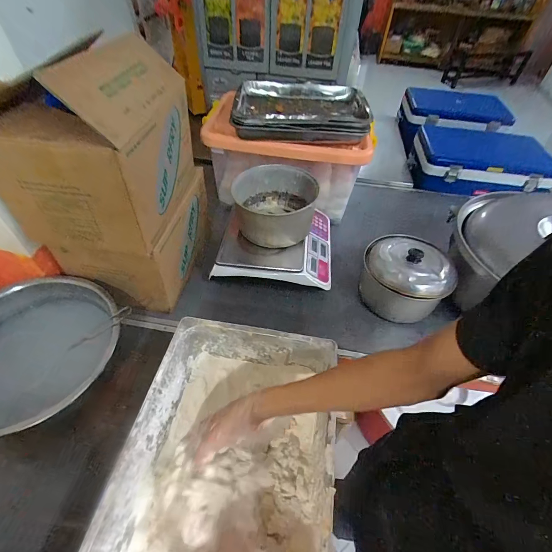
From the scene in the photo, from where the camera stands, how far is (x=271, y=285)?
907 mm

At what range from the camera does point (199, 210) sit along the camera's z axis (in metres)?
0.861

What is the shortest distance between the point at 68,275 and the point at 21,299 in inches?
3.97

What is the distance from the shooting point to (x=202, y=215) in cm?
87.4

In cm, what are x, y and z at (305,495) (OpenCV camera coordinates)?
(4.9, 36.9, 51.8)

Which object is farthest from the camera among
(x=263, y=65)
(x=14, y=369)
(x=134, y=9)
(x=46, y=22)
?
(x=134, y=9)

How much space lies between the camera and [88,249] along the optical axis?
25.94 inches

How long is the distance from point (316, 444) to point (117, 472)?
0.330 meters

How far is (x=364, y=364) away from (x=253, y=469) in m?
0.252

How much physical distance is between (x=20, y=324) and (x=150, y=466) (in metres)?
0.426

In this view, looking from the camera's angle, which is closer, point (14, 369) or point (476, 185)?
point (14, 369)

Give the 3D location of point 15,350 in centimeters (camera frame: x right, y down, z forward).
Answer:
(-55.8, 16.0, 65.9)

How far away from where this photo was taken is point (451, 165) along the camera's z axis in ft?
3.993

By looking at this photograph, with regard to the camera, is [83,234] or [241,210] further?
[241,210]

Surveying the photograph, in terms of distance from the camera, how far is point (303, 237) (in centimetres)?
82.6

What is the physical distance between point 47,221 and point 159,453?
19.23 inches

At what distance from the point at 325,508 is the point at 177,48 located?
178.5 centimetres

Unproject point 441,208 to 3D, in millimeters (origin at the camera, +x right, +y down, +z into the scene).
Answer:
(657, -269, 1224)

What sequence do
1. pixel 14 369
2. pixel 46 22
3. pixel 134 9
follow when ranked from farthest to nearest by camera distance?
1. pixel 134 9
2. pixel 46 22
3. pixel 14 369

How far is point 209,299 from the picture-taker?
35.77 inches

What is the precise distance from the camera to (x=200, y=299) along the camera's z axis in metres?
0.902

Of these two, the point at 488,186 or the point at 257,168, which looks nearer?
the point at 257,168

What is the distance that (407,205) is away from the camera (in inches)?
48.80
